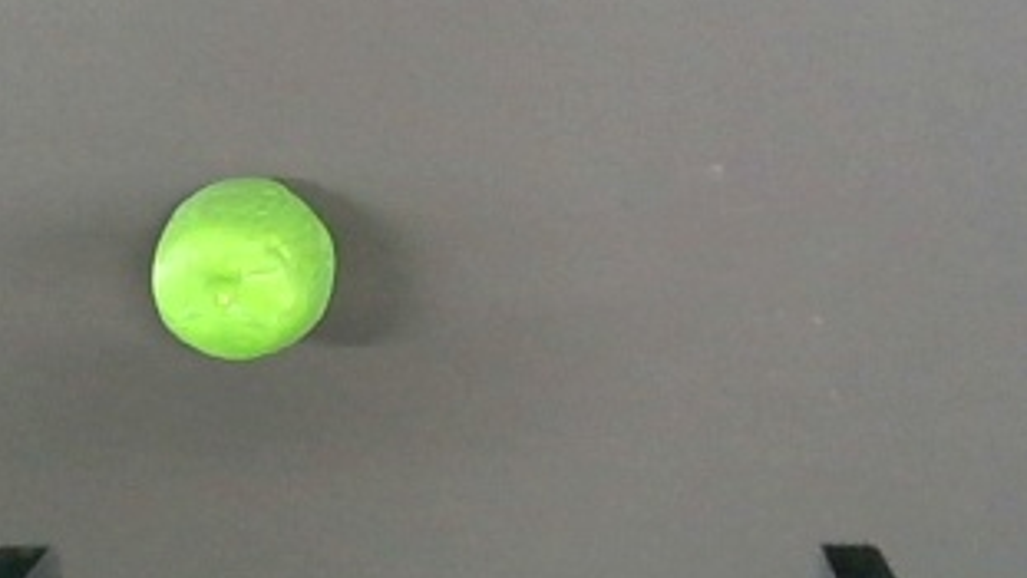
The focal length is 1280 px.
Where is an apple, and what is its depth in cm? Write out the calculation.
Location: (242, 269)
Endpoints: (150, 269), (338, 269)
Span in pixels = 338 - 150 = 188 px
Actual span ~ 8.1 cm
Depth = focal length * actual span / span in pixels = 1280 * 8.1 / 188 = 55.1 cm
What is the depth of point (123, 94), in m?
0.57
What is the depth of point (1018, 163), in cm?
56.9
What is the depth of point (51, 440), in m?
0.61
